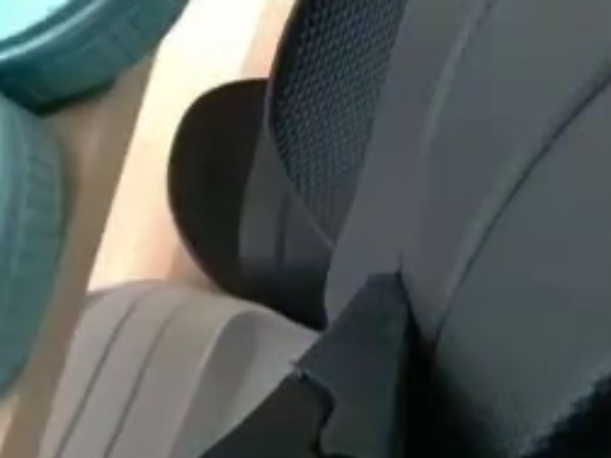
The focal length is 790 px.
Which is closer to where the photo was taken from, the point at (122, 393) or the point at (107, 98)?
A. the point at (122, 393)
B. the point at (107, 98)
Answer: B
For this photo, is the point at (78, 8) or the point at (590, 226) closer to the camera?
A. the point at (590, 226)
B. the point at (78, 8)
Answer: A
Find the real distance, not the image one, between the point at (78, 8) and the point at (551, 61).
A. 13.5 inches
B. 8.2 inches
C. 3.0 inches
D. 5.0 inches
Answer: D
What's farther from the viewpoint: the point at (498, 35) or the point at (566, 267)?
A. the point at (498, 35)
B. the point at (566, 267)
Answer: A
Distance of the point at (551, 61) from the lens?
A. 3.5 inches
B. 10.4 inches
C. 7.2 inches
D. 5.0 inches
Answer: A
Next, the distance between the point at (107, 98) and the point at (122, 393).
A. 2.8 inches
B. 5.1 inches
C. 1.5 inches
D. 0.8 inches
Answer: B
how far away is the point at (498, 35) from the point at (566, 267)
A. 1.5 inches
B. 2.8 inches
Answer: A
